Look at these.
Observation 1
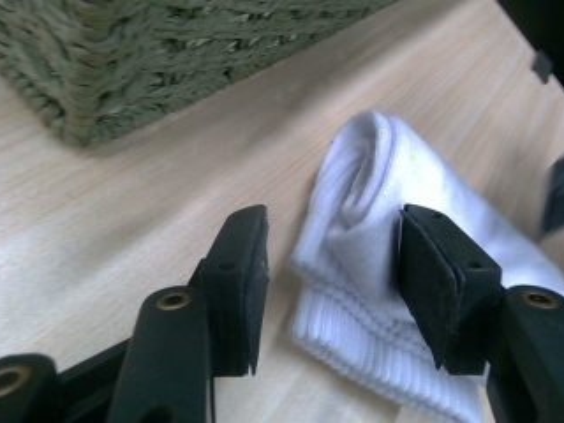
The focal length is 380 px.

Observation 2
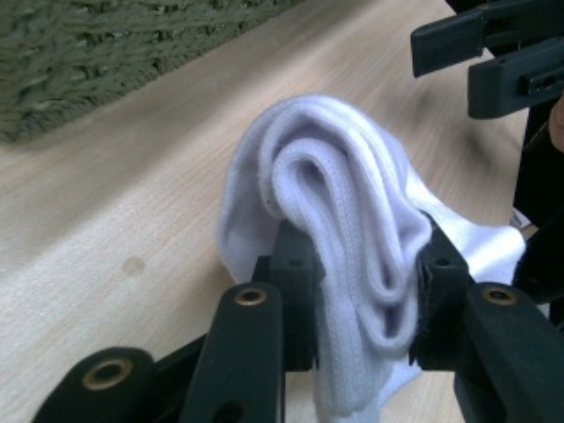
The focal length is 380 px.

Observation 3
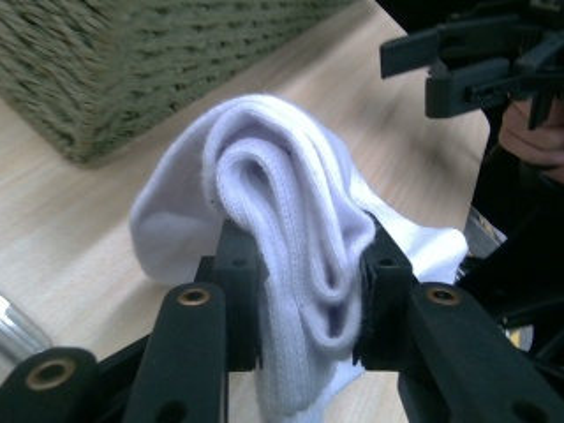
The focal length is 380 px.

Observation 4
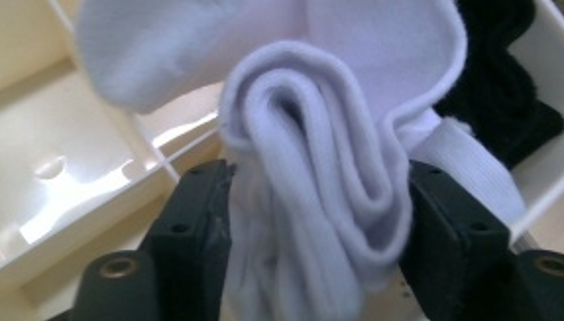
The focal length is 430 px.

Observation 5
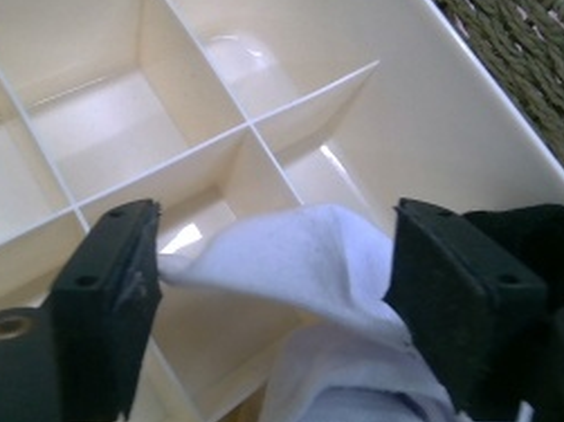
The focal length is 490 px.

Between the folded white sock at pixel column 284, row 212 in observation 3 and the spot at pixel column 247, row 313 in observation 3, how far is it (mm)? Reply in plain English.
A string stretched from the spot at pixel column 247, row 313 in observation 3 to the folded white sock at pixel column 284, row 212 in observation 3 would measure 23 millimeters.
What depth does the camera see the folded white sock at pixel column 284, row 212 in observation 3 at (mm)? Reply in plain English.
Along the camera's viewing axis, the folded white sock at pixel column 284, row 212 in observation 3 is 86 millimeters out.
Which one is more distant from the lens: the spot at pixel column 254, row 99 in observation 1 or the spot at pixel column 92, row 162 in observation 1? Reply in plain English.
Of the spot at pixel column 254, row 99 in observation 1 and the spot at pixel column 92, row 162 in observation 1, the more distant from the viewpoint is the spot at pixel column 254, row 99 in observation 1.
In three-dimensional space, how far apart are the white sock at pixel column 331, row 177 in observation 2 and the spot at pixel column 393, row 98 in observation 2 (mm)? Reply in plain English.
distance from the white sock at pixel column 331, row 177 in observation 2 to the spot at pixel column 393, row 98 in observation 2 is roughly 180 millimeters
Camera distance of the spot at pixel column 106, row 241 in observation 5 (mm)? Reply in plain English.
The camera is separated from the spot at pixel column 106, row 241 in observation 5 by 82 millimeters.
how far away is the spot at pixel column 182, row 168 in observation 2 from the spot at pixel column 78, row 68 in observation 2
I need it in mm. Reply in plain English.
The segment joining the spot at pixel column 78, row 68 in observation 2 and the spot at pixel column 182, row 168 in observation 2 has a length of 45 millimeters.
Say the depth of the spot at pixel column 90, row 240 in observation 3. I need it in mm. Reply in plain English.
Looking through the camera, the spot at pixel column 90, row 240 in observation 3 is about 150 millimeters away.
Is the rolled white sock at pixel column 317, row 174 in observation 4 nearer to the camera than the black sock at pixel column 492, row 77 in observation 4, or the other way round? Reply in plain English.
From the camera's viewpoint, the closer of the black sock at pixel column 492, row 77 in observation 4 and the rolled white sock at pixel column 317, row 174 in observation 4 is the rolled white sock.
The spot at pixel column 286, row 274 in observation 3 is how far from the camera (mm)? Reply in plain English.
The camera sees the spot at pixel column 286, row 274 in observation 3 at a depth of 86 millimeters.
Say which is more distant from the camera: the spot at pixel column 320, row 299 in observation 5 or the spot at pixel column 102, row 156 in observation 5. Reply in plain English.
Between the spot at pixel column 320, row 299 in observation 5 and the spot at pixel column 102, row 156 in observation 5, the object deeper in the scene is the spot at pixel column 102, row 156 in observation 5.
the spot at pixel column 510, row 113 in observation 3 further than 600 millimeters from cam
nope
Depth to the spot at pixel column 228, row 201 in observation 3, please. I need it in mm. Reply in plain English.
The spot at pixel column 228, row 201 in observation 3 lies at roughly 88 millimeters from the camera.
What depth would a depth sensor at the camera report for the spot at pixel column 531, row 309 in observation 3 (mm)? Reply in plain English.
The distance from the camera to the spot at pixel column 531, row 309 in observation 3 comes out to 427 millimeters.
